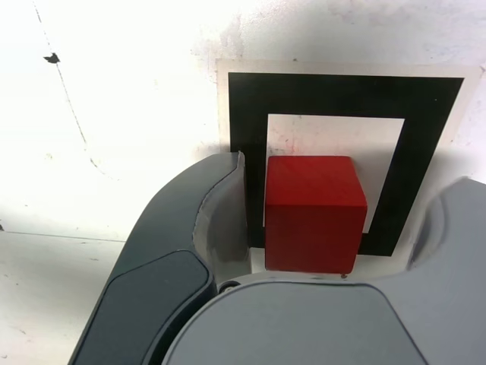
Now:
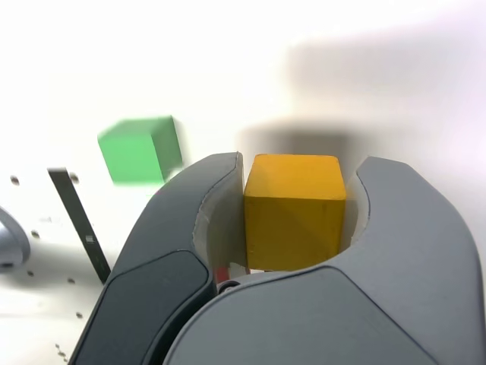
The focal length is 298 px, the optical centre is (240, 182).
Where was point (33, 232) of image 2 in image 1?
out of view
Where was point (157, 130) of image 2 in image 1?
out of view
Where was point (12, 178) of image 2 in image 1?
out of view
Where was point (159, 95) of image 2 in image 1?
out of view
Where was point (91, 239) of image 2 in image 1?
out of view
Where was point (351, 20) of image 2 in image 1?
out of view
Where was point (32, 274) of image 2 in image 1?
out of view
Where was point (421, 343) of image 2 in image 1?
on the gripper
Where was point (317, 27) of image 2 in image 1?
out of view
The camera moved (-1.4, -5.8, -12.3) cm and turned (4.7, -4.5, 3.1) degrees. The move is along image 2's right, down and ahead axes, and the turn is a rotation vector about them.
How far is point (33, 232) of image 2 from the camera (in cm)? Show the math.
Match in image 1: out of view, so can't triangulate
Depth ≈ 31.2 cm
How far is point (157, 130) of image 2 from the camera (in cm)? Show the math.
Match in image 1: out of view, so can't triangulate
Depth ≈ 20.1 cm
